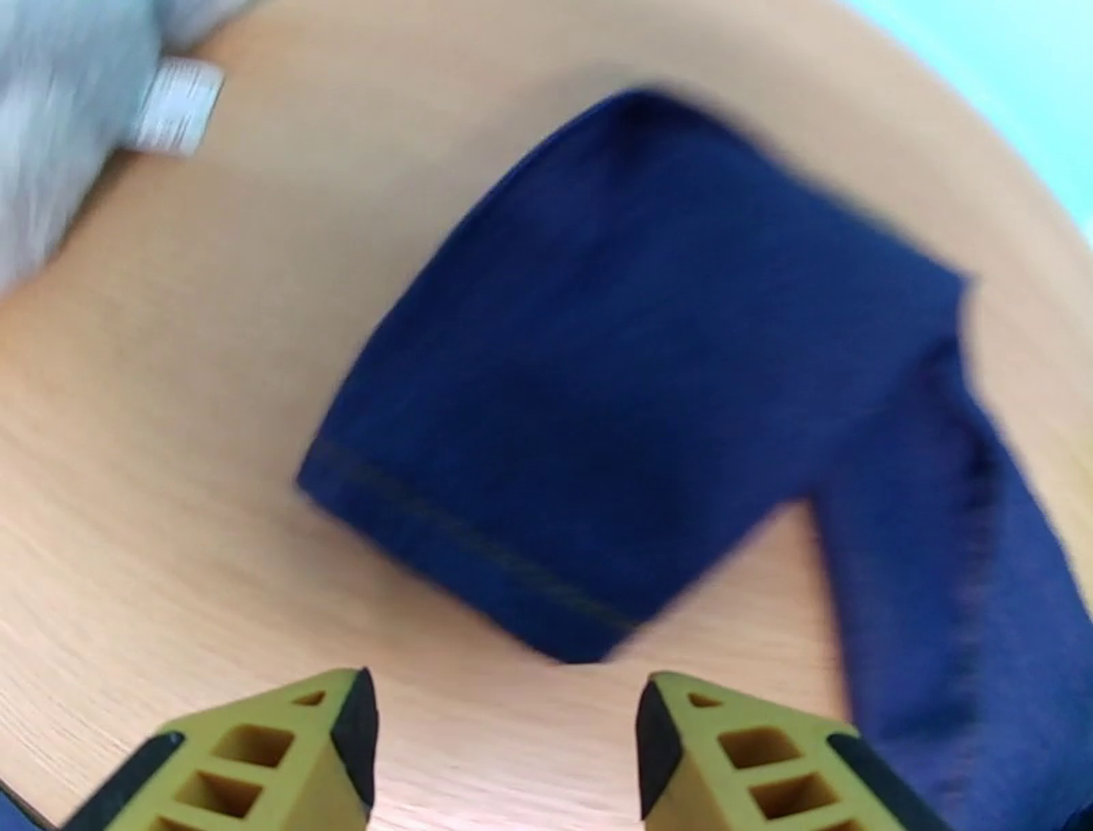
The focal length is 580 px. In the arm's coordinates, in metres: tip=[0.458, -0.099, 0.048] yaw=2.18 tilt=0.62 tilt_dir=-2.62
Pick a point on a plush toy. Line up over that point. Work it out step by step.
Plush toy: pixel (123, 36)
Going straight down, the gripper lands at: (512, 647)
Gap right in the image ≈ -0.109 m
Gap up in the image ≈ 0.152 m
Image right, in the arm's axes = (cos(yaw), sin(yaw)) = (cos(2.18), sin(2.18)) = (-0.572, 0.820)
Image up, in the arm's axes = (-sin(yaw), cos(yaw)) = (-0.820, -0.572)
Move = gap right · image right + gap up · image up = -0.109 · (-0.572, 0.820) + 0.152 · (-0.820, -0.572) = (-0.062, -0.176) m
Goal = tip + move = (0.458, -0.099) + (-0.062, -0.176) = (0.396, -0.275) m
Distance to move = √((-0.062)² + (-0.176)²) = 0.187 m
Lined up before moving (within 0.02 m)? 0.187 ≥ 0.02, so no
